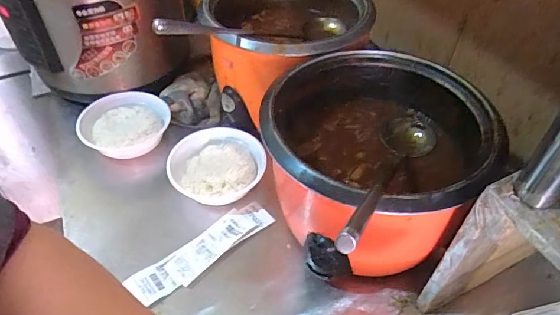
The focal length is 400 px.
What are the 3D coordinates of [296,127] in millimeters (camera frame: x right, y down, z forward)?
(23, -41, 549)

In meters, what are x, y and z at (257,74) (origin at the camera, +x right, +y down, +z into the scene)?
(-0.034, -0.127, 0.602)

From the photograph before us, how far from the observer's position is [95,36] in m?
0.66

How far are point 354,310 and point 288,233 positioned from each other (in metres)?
0.14

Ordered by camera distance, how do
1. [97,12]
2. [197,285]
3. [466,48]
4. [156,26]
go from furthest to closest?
[466,48]
[97,12]
[197,285]
[156,26]

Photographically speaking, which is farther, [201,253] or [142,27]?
[142,27]

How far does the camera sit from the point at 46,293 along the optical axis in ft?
0.96

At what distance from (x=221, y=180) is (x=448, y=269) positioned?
0.35 m

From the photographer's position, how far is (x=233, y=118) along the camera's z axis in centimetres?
68.2

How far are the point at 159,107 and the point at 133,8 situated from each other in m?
0.17

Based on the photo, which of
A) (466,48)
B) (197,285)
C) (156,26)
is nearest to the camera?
(156,26)

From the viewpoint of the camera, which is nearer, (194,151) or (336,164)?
(336,164)

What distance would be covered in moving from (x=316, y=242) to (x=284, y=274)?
0.12 meters

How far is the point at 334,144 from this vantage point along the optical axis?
548mm

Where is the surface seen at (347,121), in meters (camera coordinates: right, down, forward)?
(0.097, -0.052, 0.569)

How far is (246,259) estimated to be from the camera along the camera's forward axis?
59.0cm

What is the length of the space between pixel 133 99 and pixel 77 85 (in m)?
0.10

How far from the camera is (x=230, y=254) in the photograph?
0.59 metres

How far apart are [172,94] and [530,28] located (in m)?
0.60

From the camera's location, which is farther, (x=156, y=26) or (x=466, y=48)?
(x=466, y=48)

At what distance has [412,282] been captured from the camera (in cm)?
55.4

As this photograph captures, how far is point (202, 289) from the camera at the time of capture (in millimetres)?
553

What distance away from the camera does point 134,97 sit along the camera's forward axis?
2.431 feet
